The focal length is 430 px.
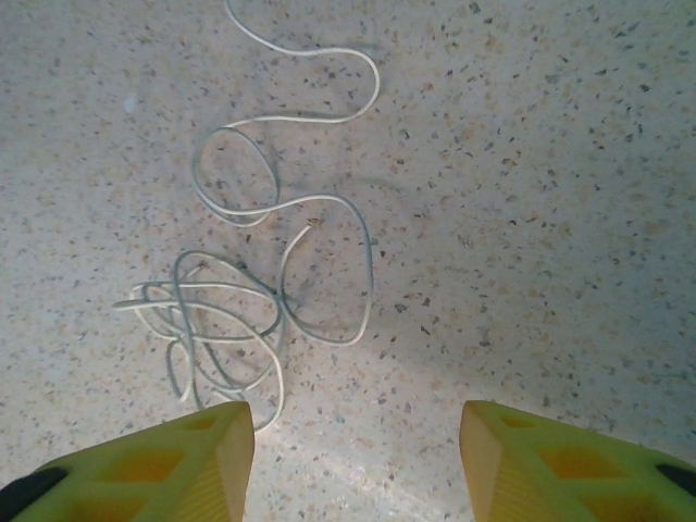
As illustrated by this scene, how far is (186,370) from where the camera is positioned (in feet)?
0.612

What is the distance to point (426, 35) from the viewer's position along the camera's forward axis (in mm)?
160

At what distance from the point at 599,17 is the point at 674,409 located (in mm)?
127

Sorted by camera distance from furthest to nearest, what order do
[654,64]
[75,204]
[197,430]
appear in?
[75,204]
[654,64]
[197,430]

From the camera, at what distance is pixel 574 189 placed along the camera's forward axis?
0.139 metres

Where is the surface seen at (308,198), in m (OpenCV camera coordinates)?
(-0.017, -0.027, 0.171)

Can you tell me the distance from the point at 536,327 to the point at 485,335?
17 millimetres

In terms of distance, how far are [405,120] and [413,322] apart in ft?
0.249

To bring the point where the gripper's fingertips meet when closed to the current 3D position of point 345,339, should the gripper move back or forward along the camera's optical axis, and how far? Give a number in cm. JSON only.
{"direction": "forward", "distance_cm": 6.9}

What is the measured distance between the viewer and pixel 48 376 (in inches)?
8.49

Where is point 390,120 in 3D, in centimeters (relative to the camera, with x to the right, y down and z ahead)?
(1.6, -5.6, 16.3)

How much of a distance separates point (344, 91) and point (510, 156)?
0.070m

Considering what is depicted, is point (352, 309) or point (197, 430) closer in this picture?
point (197, 430)

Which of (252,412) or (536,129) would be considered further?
(252,412)

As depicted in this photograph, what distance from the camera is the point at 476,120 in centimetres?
15.2

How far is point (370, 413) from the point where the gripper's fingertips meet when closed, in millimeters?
67

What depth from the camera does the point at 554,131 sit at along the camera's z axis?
5.61 inches

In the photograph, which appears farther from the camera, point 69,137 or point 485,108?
point 69,137

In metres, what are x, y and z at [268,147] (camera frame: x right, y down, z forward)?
(-0.035, -0.050, 0.181)

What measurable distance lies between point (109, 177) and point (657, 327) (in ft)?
0.782

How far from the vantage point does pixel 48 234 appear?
0.224 m

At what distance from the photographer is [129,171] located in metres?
0.207

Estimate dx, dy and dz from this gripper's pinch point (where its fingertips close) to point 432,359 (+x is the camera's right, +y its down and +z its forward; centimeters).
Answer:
(2.8, -0.1, 5.8)

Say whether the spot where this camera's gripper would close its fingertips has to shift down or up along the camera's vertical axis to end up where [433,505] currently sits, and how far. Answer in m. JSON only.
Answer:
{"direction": "down", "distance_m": 0.049}

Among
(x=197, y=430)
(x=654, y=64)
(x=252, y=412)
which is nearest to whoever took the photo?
(x=197, y=430)

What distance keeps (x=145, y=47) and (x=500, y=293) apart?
0.204 metres

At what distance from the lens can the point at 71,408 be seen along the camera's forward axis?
0.208 m
